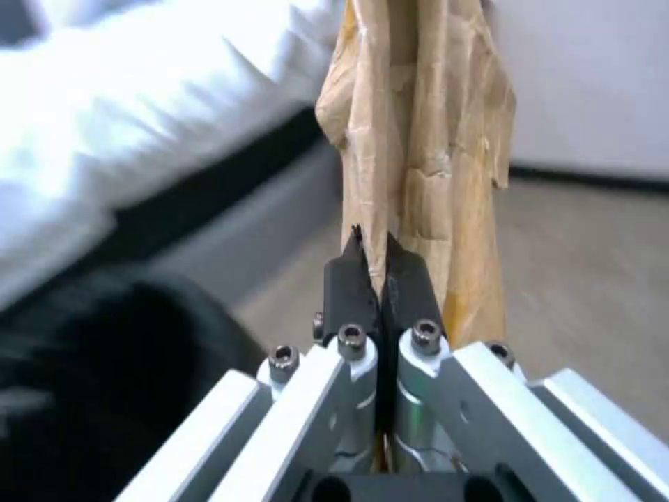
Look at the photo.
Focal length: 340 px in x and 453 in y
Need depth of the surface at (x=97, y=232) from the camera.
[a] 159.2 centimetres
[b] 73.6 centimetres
b
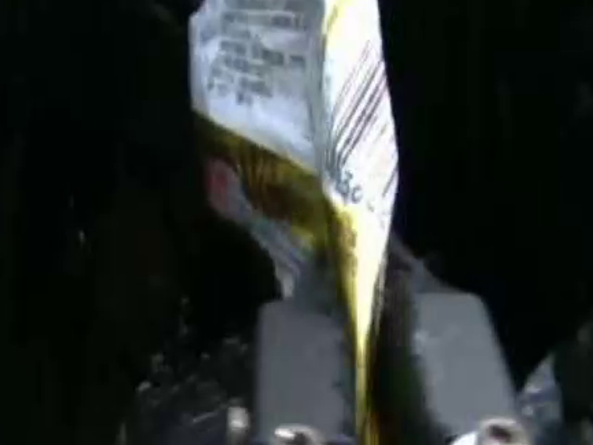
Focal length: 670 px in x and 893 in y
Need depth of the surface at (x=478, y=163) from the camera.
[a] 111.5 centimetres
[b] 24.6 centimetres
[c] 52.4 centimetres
b
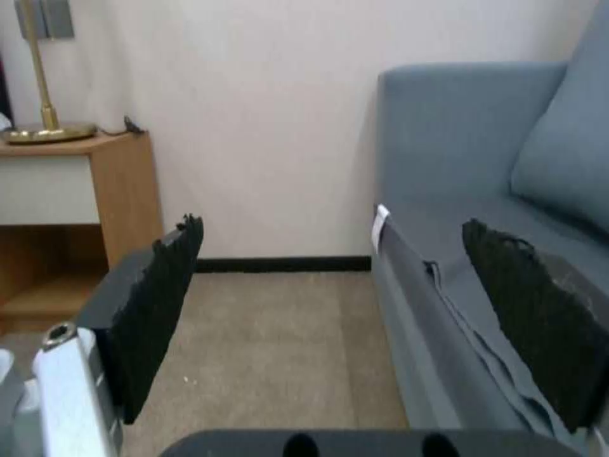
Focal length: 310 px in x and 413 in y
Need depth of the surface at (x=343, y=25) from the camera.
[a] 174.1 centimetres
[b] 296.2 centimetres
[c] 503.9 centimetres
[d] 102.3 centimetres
d
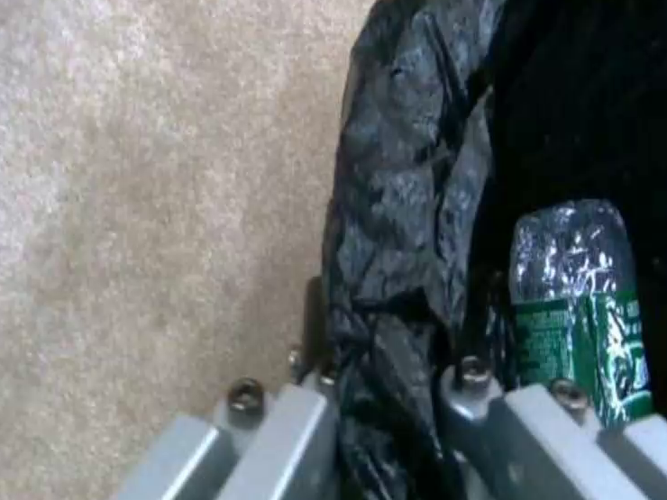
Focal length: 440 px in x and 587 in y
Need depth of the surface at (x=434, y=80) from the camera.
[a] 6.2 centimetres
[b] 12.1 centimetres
b
